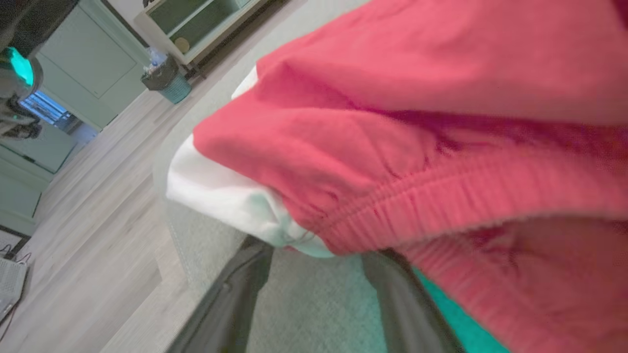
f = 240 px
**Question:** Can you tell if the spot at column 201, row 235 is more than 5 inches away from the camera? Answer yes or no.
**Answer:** yes

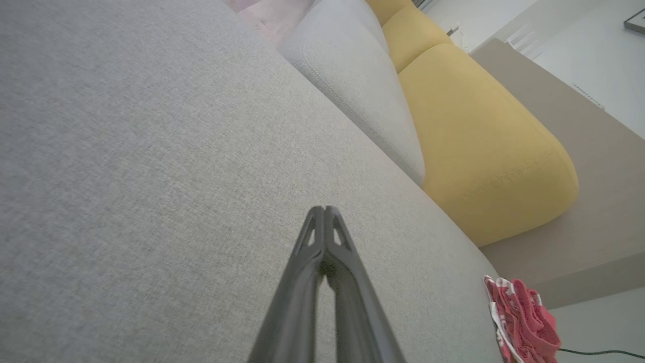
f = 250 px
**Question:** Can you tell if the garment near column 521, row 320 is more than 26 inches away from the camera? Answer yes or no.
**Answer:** no

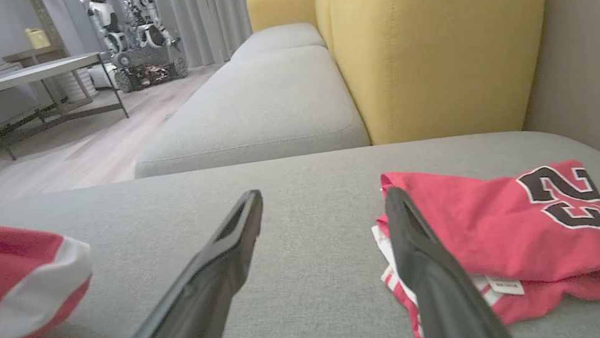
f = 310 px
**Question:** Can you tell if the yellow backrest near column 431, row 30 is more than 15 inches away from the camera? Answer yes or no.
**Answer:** yes

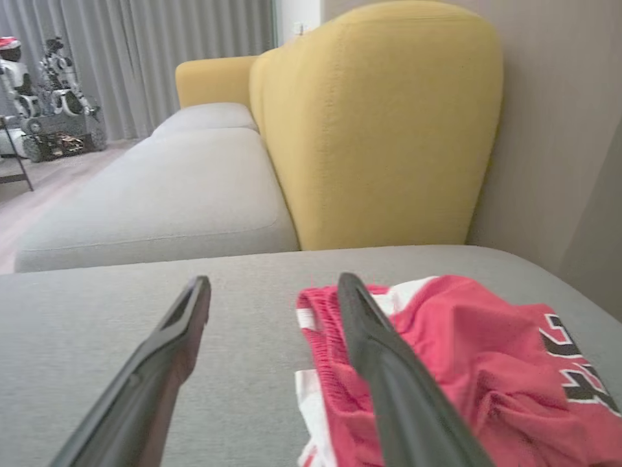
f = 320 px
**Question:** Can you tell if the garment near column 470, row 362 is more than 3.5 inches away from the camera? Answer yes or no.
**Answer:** yes

